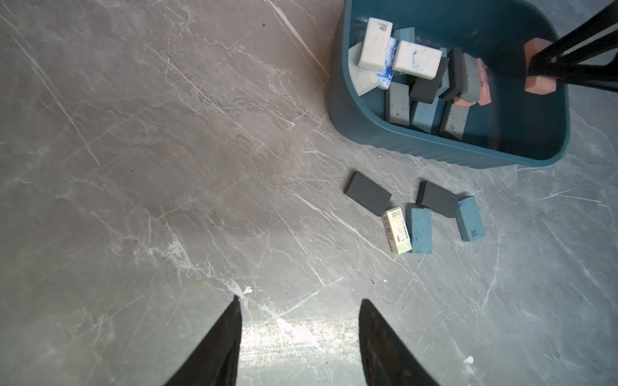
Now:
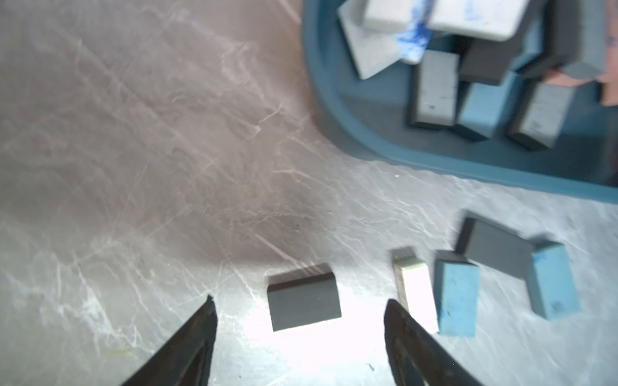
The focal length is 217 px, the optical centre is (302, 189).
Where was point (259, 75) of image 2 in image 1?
[293, 90]
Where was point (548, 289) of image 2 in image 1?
[468, 222]
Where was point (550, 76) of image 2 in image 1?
[456, 100]
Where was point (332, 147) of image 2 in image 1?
[340, 137]
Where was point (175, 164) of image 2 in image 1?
[238, 145]
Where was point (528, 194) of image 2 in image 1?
[453, 169]
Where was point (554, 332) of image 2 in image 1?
[475, 252]
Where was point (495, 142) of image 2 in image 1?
[433, 135]
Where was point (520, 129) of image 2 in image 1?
[445, 129]
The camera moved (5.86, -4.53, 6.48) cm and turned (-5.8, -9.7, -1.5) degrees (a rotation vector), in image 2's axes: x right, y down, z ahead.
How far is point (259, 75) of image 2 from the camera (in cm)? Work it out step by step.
Match in image 1: (293, 90)
Lens distortion: small, but non-square pixels can throw off triangulation
Estimated depth ≈ 14.6 cm
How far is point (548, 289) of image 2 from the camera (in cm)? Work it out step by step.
Match in image 1: (468, 222)
Lens distortion: small
Corrected for the turn = (468, 222) rotated by (5.8, 9.7, 1.5) degrees = (532, 209)
Shift in y = 209 − 289 = -80 px
Pixels from centre = 209 − 189 = 20 px
Depth = (focal length × move down − pixels from centre × move ahead) ÷ shift = (217 × (-4.53) − 20 × 6.48) ÷ (-80) = (-983.01 − 129.6) ÷ (-80) = -1112.61 ÷ (-80) = 13.9 cm
